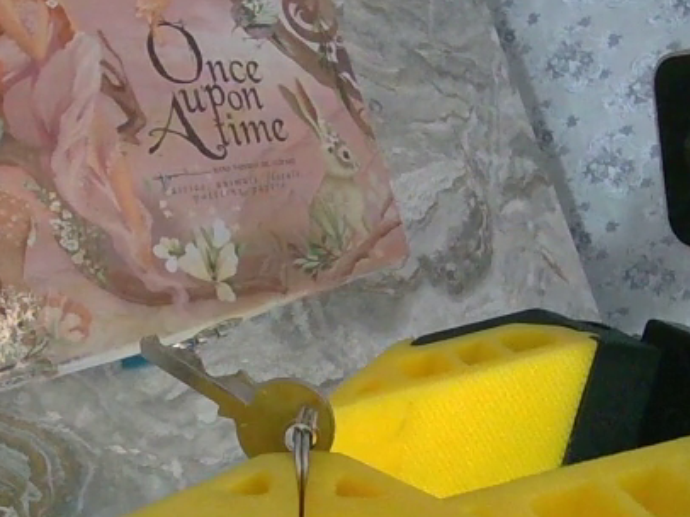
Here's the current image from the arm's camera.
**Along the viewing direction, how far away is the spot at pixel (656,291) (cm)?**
69.5 cm

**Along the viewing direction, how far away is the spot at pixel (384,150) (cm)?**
49.1 cm

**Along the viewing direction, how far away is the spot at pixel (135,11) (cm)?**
25.5 cm

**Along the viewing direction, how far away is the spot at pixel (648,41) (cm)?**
65.1 cm

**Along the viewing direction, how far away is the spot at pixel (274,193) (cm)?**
28.5 cm

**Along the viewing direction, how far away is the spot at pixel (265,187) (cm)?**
28.2 cm

